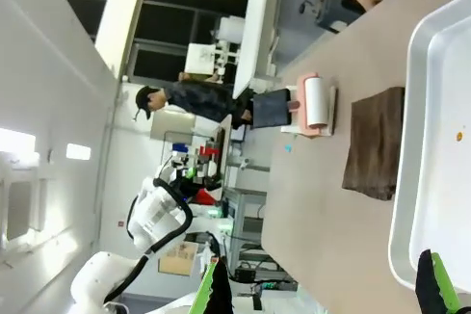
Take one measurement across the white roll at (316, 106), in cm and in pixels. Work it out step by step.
True size ≈ 10.4 cm
Edges: (314, 77), (318, 127)
Apparent size = √((318 − 314)² + (127 − 77)²) = 50 px
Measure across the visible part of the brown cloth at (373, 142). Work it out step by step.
True size ≈ 16.7 cm
Edges: (367, 195), (380, 94)
Apparent size = √((380 − 367)² + (195 − 94)²) = 102 px
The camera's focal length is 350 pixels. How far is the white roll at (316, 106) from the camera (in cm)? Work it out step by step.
Depth = focal length × true size / apparent size = 350 × 10.4 / 50 = 72.8 cm
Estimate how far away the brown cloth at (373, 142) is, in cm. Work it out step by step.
Depth = focal length × true size / apparent size = 350 × 16.7 / 102 = 57.3 cm
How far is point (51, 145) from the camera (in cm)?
326.0
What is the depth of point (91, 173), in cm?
490.2
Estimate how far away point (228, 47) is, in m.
5.28
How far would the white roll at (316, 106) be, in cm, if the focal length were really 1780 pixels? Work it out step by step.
Depth = focal length × true size / apparent size = 1780 × 10.4 / 50 = 370.2 cm
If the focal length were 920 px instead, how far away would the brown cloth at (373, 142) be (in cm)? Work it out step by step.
Depth = focal length × true size / apparent size = 920 × 16.7 / 102 = 150.6 cm
